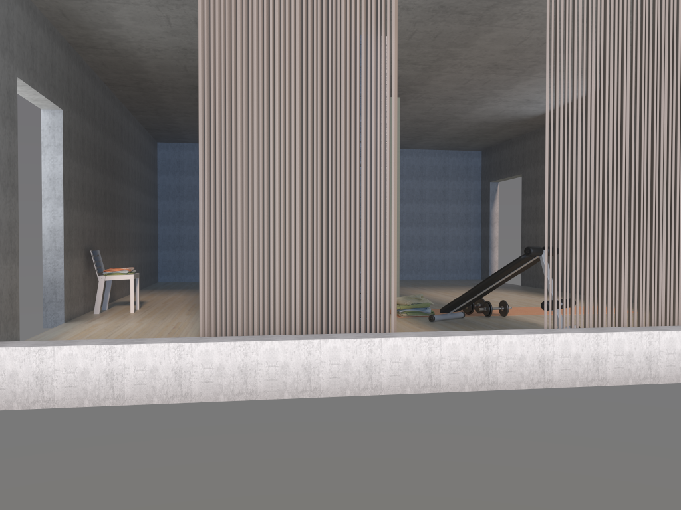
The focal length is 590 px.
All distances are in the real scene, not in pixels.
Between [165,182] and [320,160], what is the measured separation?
903 centimetres

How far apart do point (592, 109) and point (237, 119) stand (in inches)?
83.8

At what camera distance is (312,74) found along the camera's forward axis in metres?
3.34

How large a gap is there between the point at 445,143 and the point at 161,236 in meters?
5.92

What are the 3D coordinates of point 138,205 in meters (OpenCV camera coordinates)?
(-3.30, -0.81, 9.63)

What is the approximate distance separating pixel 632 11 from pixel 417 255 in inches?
355

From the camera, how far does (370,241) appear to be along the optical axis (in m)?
3.41

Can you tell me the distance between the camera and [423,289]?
9.97 m

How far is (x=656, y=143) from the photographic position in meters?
3.68

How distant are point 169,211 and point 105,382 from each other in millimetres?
9143

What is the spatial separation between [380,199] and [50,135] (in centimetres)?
383

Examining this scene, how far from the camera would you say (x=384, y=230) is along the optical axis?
343 centimetres

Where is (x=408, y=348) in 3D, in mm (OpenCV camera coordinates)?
(372, 513, 3217)

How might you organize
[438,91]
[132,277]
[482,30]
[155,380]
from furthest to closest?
1. [438,91]
2. [132,277]
3. [482,30]
4. [155,380]

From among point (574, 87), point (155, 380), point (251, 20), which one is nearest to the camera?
point (155, 380)

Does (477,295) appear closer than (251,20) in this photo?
No

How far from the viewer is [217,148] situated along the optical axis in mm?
3238

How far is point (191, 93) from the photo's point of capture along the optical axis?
7.82 m

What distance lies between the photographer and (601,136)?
360 centimetres

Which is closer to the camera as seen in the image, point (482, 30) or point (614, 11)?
point (614, 11)

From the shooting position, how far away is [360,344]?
10.4ft

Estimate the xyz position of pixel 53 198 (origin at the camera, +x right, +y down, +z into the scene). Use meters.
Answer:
(-2.76, -0.54, 5.66)

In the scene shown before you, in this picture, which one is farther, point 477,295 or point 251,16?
point 477,295
